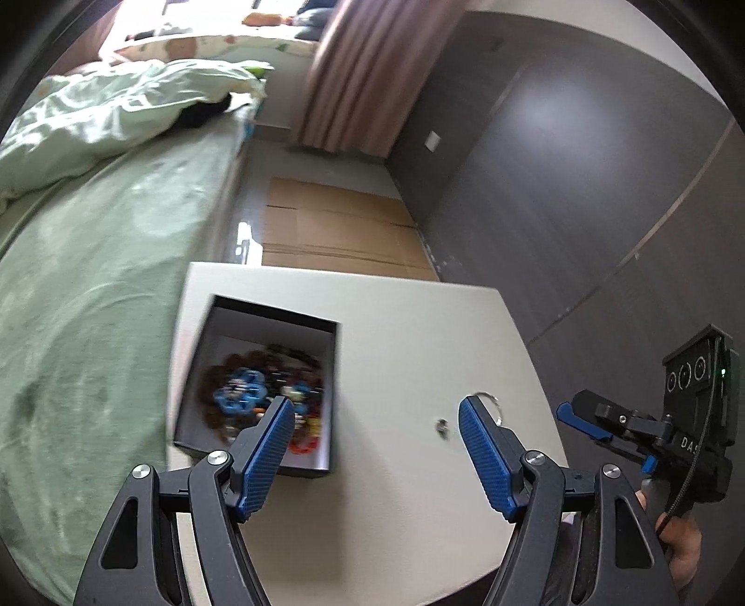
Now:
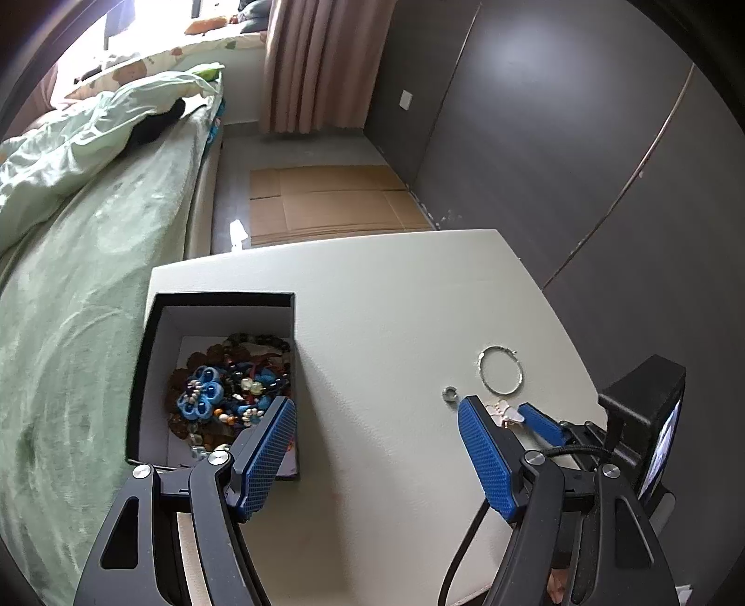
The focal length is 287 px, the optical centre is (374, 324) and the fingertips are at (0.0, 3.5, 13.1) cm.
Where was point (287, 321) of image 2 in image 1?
[323, 343]
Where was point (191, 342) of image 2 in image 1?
[228, 343]
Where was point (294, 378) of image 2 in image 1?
[325, 392]
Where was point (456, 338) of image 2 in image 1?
[451, 380]
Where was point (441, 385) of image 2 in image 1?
[434, 417]
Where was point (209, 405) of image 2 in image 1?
[253, 404]
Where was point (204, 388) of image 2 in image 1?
[247, 388]
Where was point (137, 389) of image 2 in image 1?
[187, 379]
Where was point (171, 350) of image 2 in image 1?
[210, 346]
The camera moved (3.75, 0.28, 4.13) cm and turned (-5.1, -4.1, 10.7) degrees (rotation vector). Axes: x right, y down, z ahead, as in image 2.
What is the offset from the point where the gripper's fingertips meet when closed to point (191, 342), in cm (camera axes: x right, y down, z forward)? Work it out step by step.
Match in image 1: (228, 343)
Lens distortion: too large to triangulate
Depth ≈ 19.2 cm
Right of the camera ≈ -14.4 cm
Down from the camera ≈ 1.4 cm
From the fingertips = (right, down, depth) − fingertips = (-14.4, 1.4, 19.2) − (0.0, 3.5, 13.1) = (-14.4, -2.1, 6.1) cm
Would the fingertips close on that exact spot? no
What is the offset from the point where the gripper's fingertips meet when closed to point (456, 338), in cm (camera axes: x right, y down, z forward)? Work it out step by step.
Match in image 1: (451, 380)
Lens distortion: too large to triangulate
Depth ≈ 25.4 cm
Right of the camera = (x − centre x) × depth ÷ focal length = (456 − 374) × 25.4 ÷ 287 = 7.3 cm
Down from the camera = (y − centre y) × depth ÷ focal length = (338 − 324) × 25.4 ÷ 287 = 1.2 cm
From the fingertips = (right, down, depth) − fingertips = (7.3, 1.2, 25.4) − (0.0, 3.5, 13.1) = (7.3, -2.3, 12.3) cm
Would the fingertips close on that exact spot? no
